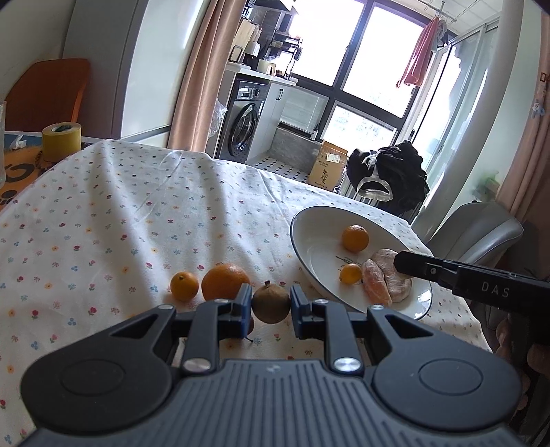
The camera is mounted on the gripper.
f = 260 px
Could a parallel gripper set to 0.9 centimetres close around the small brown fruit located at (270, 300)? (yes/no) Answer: no
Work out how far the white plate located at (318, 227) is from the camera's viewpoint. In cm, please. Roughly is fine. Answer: 34 centimetres
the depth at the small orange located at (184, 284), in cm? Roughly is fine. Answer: 20 centimetres
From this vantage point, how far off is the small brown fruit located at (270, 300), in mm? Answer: 127 millimetres
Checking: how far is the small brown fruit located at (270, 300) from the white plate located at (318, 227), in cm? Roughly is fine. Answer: 23 centimetres
